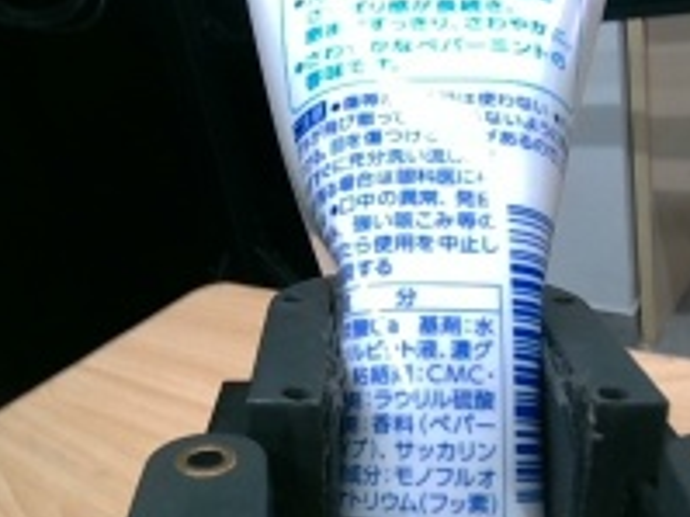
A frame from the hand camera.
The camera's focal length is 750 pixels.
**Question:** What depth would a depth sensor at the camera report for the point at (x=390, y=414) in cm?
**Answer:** 8.5 centimeters.

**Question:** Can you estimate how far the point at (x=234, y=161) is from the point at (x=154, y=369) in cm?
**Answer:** 96.8 centimeters.

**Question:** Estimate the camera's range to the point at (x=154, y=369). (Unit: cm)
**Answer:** 49.8 centimeters.

